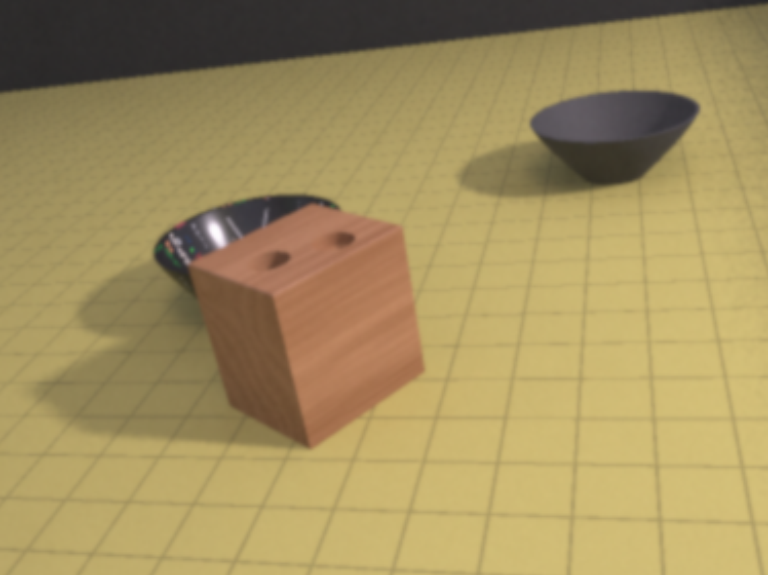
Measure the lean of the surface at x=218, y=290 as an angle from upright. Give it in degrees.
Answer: 0
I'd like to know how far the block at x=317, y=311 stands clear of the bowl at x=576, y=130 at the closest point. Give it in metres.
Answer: 0.173
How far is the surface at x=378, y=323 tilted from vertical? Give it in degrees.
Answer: 0
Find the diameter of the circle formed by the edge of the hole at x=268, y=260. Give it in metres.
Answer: 0.017
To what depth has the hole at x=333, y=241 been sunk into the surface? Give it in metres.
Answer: 0.005
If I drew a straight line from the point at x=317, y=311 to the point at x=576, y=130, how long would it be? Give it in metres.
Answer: 0.290
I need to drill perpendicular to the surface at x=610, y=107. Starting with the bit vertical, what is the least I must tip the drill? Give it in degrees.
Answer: 54
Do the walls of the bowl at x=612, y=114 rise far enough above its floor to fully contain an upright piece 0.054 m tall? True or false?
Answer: false
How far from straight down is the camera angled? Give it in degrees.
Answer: 64
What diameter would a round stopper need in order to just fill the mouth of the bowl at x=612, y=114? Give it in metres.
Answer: 0.090
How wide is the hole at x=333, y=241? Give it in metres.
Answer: 0.017
